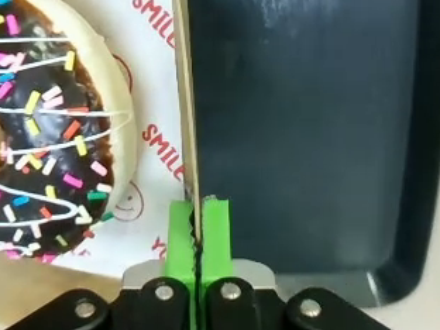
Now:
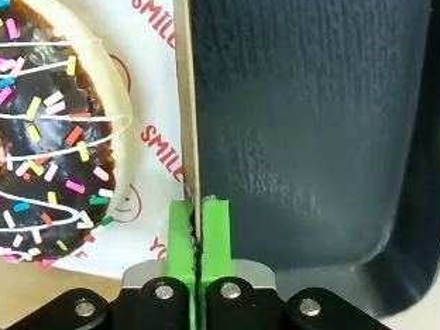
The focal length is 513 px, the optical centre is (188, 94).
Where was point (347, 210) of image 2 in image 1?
[364, 231]
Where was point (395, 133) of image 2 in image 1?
[392, 182]
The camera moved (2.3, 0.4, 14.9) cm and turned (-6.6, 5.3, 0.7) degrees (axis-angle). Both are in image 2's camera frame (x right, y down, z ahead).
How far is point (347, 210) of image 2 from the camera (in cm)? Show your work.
Same point in image 1: (364, 231)
Lens distortion: too large to triangulate
Depth ≈ 23.1 cm
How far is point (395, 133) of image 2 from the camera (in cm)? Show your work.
Same point in image 1: (392, 182)
Lens distortion: too large to triangulate
Depth ≈ 21.7 cm
